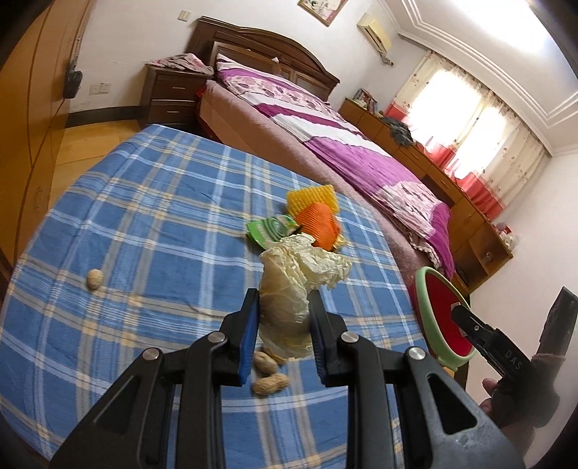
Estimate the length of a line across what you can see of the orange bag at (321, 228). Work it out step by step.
Physical size ≈ 6.5 cm
Endpoints: (307, 206), (333, 245)
Apparent size = √((333 − 307)² + (245 − 206)²) = 47 px
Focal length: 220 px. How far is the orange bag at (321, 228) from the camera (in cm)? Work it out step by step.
Distance from the camera = focal length × physical size ÷ apparent size = 220 × 6.5 ÷ 47 = 30.4 cm
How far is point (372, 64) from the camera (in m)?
2.531
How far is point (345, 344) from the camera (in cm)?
7.2
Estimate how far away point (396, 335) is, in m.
0.283
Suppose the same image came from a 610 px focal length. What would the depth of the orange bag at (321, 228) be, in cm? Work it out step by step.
Distance from the camera = focal length × physical size ÷ apparent size = 610 × 6.5 ÷ 47 = 84.4 cm
